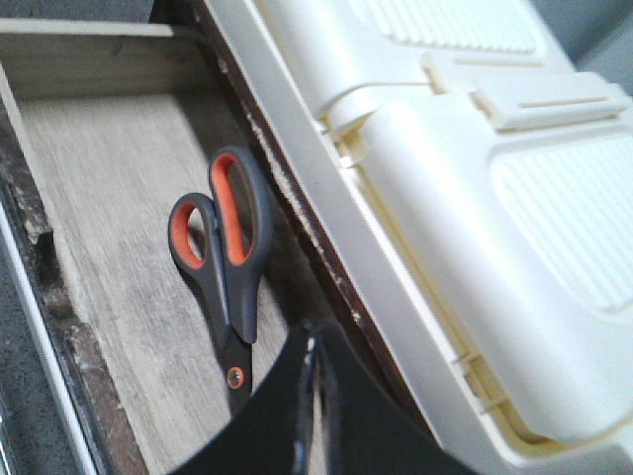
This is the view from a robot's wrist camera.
The camera is separated from the open drawer @ [100, 178] by 28 centimetres.
The Euclidean distance from the cream plastic lidded box @ [475, 198] to the scissors @ [226, 259] measures 12 centimetres.
Depth-wise, the scissors @ [226, 259] exceeds the cream plastic lidded box @ [475, 198] by 6 centimetres.
The estimated depth of the spot at pixel [270, 142] from the camera is 24 centimetres.
